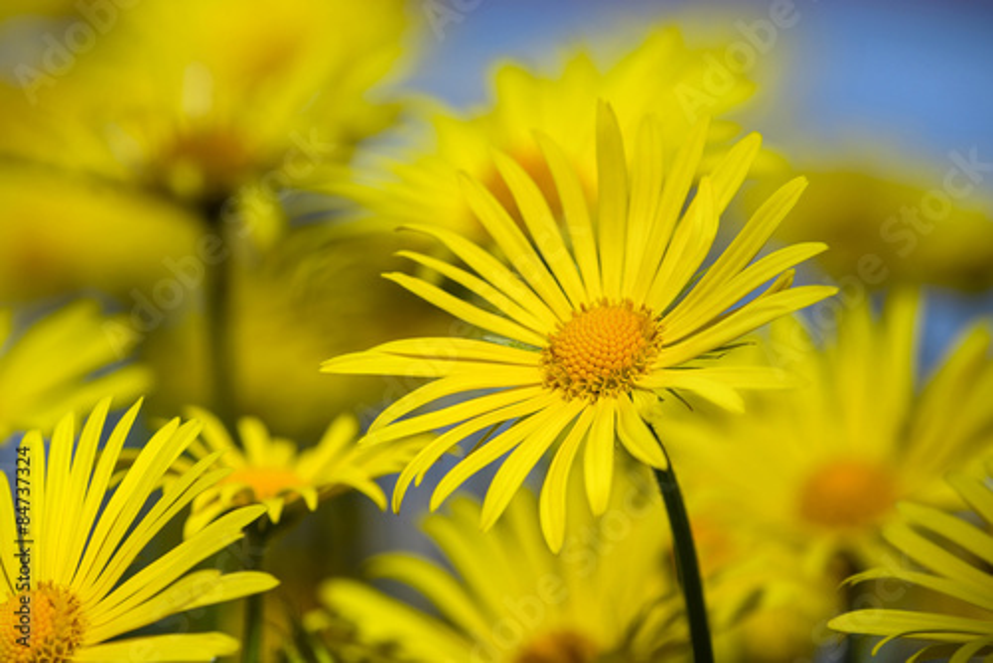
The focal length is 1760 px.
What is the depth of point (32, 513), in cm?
20.3
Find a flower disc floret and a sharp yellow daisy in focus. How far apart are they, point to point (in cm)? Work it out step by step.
Flower disc floret: at (600, 350), depth ≈ 20.7 cm
Sharp yellow daisy in focus: at (586, 316), depth ≈ 21.7 cm
Offset across the image ≈ 0.4 cm
Depth offset = 21.7 - 20.7 = 1.0 cm
Total distance = √(offset across the image² + depth offset²) = √(0.4² + 1.0²) = 1.1 cm
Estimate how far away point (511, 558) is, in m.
0.257
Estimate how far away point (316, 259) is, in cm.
29.7
